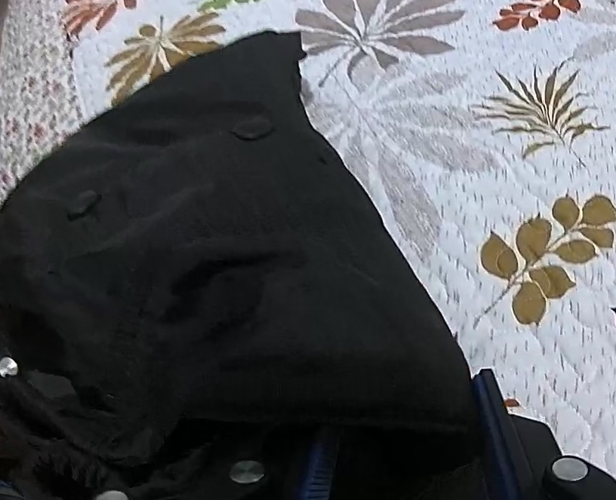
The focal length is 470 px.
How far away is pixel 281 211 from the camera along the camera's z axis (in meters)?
0.15

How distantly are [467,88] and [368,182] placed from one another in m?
0.11

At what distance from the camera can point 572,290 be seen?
22.3 centimetres

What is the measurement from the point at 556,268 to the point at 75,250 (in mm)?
239

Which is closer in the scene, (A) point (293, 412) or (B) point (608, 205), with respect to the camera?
(A) point (293, 412)

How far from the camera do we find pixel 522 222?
251mm

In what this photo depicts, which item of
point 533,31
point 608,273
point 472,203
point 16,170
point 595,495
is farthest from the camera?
point 16,170

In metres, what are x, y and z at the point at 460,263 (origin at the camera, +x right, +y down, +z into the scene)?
(0.086, 0.008, 0.252)

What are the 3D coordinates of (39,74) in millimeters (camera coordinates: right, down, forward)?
(-352, -217, 486)

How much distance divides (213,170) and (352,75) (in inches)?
8.87

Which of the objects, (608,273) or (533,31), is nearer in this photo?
(608,273)

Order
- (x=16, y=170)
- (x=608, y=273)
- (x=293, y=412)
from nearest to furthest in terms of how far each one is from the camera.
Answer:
(x=293, y=412) < (x=608, y=273) < (x=16, y=170)

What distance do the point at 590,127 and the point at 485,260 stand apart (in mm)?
132

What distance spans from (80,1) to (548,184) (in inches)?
25.65

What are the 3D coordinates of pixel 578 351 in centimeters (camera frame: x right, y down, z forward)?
(14.0, 5.4, 20.7)

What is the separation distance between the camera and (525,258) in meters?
0.24

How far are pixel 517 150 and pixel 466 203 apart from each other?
54mm

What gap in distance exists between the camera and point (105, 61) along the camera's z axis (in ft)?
1.49

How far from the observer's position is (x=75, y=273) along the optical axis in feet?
0.51

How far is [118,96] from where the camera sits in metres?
0.42

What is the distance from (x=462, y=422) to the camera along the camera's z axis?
0.10m

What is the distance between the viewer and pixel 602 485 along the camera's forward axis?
6.2 centimetres

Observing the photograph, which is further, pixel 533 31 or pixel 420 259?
pixel 533 31
